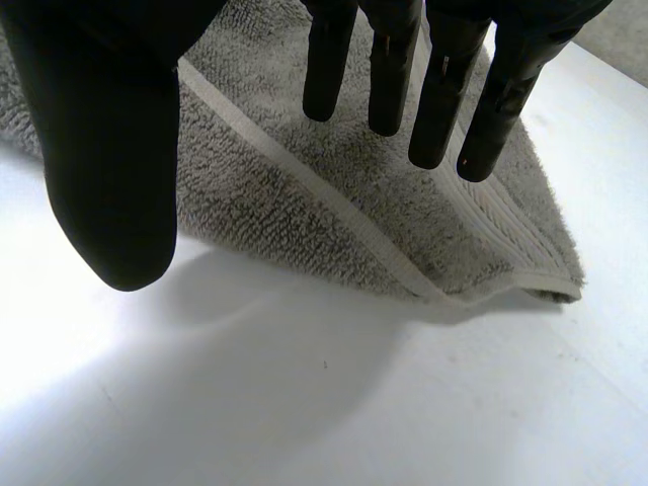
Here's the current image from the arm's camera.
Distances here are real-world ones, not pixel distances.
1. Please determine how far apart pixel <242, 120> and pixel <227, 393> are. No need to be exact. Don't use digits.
Eleven centimetres.
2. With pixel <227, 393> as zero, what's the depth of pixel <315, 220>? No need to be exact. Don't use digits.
Three centimetres.
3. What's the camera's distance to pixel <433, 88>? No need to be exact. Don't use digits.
Thirteen centimetres.
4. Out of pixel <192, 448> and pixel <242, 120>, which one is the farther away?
Pixel <242, 120>.
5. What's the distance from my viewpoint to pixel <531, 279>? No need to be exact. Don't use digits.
Seventeen centimetres.
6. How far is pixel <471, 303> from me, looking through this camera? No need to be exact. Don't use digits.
Seventeen centimetres.
